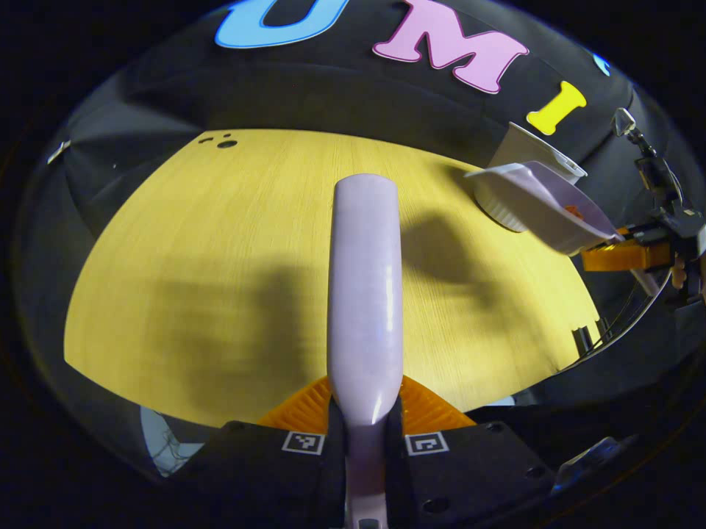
| the yellow desktop at 207,242 z distance from camera | 28.4 centimetres |
| the pale lilac broom at 365,279 distance from lens | 11.5 centimetres |
| lens-to-point 495,265 distance | 38.3 centimetres |
